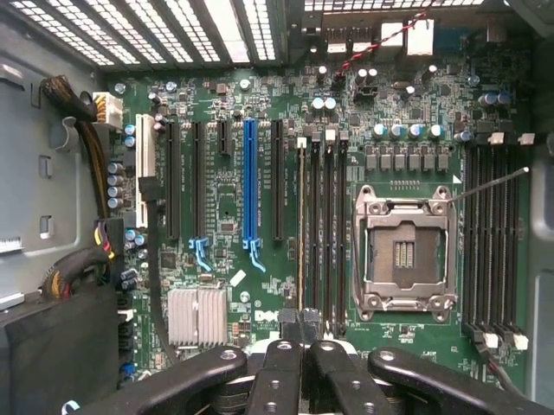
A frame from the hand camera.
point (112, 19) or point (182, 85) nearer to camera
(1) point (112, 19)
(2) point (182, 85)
1
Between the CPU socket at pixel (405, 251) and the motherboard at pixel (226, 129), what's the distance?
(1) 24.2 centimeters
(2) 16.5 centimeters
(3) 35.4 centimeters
2
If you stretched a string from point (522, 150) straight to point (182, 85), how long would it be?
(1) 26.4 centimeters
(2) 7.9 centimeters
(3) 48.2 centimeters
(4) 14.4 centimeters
1
